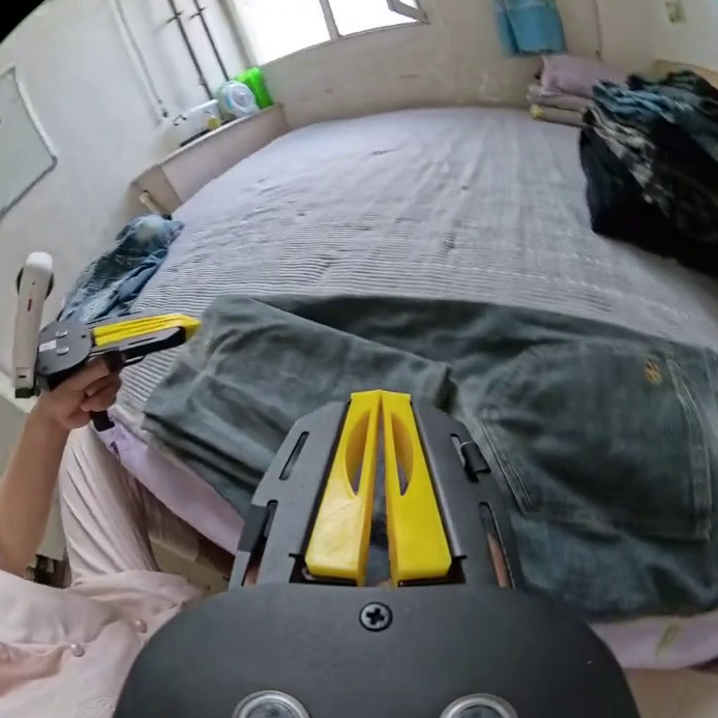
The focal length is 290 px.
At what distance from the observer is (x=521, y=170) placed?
0.59 m

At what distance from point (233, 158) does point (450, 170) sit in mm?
1611

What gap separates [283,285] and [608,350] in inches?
17.60

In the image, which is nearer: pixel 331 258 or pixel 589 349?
pixel 589 349

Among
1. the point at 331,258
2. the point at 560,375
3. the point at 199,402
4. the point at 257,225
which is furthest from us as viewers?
the point at 257,225

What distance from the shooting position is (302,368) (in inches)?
11.73

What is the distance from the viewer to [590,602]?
11.1 centimetres

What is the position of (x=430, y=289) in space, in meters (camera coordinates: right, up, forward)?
(0.092, 0.092, 0.368)

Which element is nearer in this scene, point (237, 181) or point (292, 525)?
point (292, 525)

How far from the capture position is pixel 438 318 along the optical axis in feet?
0.97

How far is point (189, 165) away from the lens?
1344 mm

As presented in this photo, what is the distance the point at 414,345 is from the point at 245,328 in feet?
0.66

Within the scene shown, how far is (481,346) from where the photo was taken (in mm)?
267

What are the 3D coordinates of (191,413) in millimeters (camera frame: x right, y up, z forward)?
(-190, -57, 297)

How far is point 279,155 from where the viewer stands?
1.28m

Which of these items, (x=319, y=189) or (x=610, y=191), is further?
(x=319, y=189)

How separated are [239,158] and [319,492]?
2.20m

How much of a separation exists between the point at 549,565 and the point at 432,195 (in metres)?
0.66

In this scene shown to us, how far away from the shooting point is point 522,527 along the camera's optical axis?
169 millimetres

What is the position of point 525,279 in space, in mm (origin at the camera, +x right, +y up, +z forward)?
(217, 110, 341)

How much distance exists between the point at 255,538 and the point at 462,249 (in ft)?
1.47

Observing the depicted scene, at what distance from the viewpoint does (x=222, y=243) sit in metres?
0.69

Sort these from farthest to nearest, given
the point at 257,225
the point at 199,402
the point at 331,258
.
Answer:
the point at 257,225, the point at 331,258, the point at 199,402
